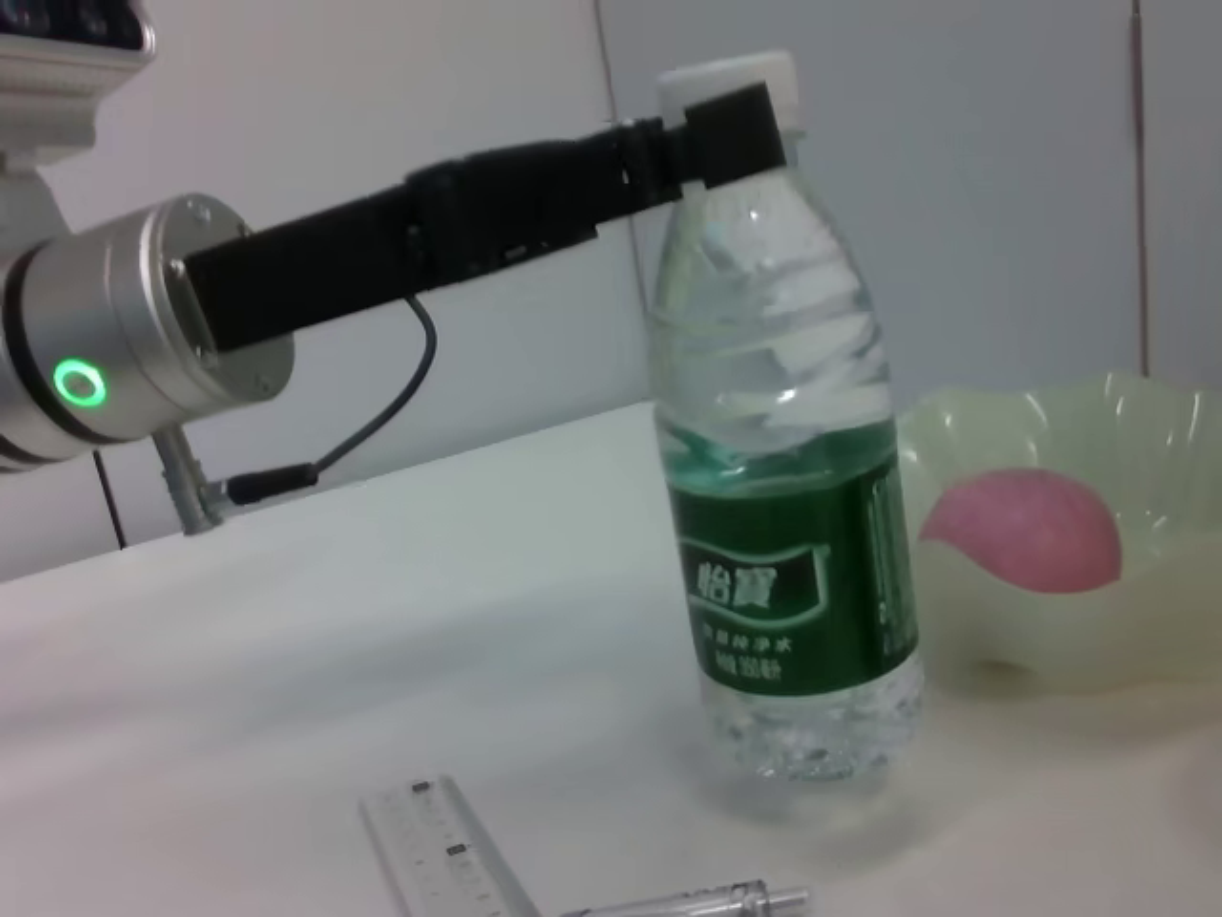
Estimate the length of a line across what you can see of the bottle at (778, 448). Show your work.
True size ≈ 17.5 cm
Endpoints: (730, 61), (820, 778)
Size in the image = √((820 − 730)² + (778 − 61)²) = 723 px
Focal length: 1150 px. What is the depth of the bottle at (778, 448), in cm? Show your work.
Depth = focal length × true size / size in the image = 1150 × 17.5 / 723 = 27.8 cm
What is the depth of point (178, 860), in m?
0.355
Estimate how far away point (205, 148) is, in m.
0.681
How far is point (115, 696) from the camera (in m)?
0.479
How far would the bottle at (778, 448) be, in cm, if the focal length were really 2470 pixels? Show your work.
Depth = focal length × true size / size in the image = 2470 × 17.5 / 723 = 59.8 cm
